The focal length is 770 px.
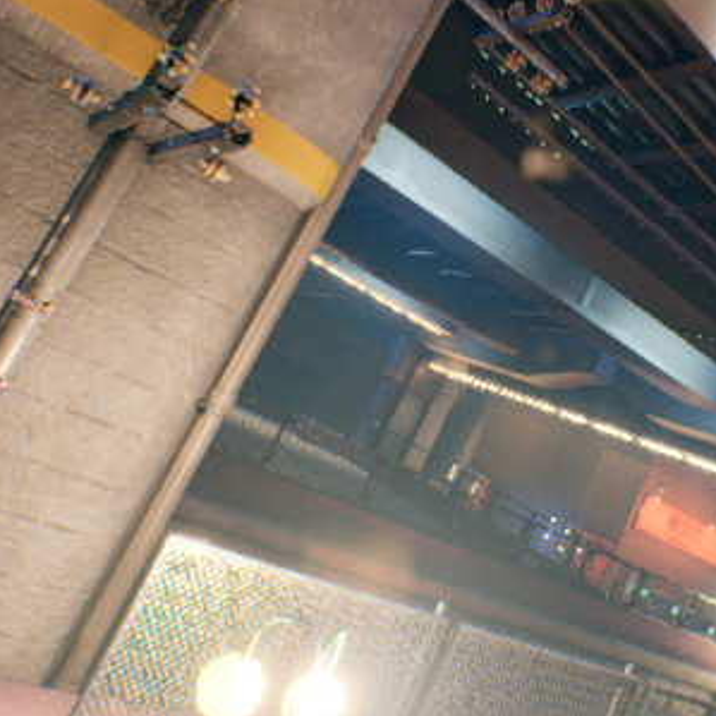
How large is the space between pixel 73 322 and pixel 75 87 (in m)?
2.67

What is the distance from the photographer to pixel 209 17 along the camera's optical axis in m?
4.25

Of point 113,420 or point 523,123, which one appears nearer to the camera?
point 113,420

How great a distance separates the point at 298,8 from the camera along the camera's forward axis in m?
6.15

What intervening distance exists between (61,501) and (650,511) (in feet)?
103

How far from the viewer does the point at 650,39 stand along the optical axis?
9778 mm

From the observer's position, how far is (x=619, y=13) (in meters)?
9.78

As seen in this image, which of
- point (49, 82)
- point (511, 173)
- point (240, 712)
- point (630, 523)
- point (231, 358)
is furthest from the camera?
point (630, 523)

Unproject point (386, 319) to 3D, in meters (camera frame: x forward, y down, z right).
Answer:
(54.13, -2.89, 2.31)

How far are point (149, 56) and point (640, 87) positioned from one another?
7.59 m

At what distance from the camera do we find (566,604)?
69.8 ft

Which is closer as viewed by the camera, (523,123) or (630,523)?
(523,123)

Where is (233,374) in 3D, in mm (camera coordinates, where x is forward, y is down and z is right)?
(7040, 106, -1027)

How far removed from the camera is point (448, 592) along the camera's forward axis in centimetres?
1904

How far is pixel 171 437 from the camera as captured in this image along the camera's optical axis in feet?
21.5

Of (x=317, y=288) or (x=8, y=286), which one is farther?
(x=317, y=288)

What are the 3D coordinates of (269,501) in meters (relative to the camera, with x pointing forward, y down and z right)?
(17.11, 2.92, -1.70)

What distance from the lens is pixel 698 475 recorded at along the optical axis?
3451cm

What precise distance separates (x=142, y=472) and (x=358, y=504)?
39.6 feet

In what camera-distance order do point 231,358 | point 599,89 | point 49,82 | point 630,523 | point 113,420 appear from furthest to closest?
point 630,523
point 599,89
point 231,358
point 113,420
point 49,82

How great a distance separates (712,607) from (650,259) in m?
29.2

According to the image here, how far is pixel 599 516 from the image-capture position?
34316 mm

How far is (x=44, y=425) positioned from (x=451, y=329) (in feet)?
107
